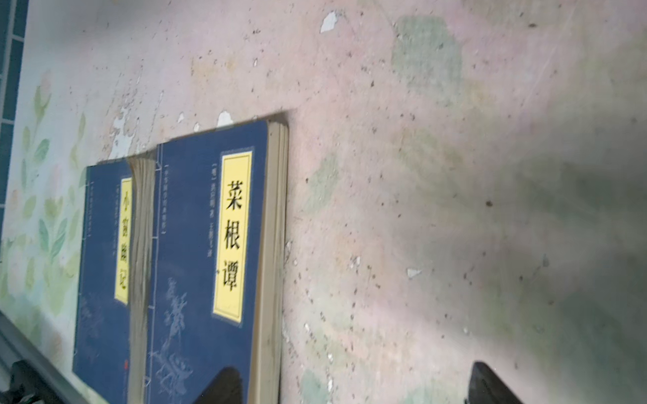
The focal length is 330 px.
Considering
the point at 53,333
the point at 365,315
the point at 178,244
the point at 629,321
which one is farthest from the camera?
the point at 53,333

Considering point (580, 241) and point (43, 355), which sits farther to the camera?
point (43, 355)

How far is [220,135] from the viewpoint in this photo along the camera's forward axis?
0.734ft

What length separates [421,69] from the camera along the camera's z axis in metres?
0.156

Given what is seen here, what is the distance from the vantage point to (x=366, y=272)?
0.170 m

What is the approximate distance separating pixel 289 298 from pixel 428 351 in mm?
84

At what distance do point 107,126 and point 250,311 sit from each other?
269mm

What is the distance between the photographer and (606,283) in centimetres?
11.2

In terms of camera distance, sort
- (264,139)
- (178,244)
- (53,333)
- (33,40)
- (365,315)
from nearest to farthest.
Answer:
1. (365,315)
2. (264,139)
3. (178,244)
4. (53,333)
5. (33,40)

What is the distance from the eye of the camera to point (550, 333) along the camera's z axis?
0.122 meters

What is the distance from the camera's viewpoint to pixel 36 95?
0.477 metres

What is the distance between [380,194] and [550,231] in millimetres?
74

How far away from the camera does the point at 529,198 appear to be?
0.127 m

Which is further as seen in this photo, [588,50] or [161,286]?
[161,286]

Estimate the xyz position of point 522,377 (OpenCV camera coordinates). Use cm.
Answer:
(7.7, 6.4, 12.7)

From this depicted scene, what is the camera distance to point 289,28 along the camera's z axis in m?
0.208

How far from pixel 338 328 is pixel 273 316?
0.041m

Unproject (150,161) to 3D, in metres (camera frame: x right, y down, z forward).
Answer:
(-0.134, -0.030, 0.274)

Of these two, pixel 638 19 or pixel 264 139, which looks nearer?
pixel 638 19

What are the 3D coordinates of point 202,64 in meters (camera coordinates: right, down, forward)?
(-0.090, -0.098, 0.260)

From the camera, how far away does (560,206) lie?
0.397 ft

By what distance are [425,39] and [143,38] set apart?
0.274 metres

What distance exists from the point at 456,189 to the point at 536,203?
0.102 feet
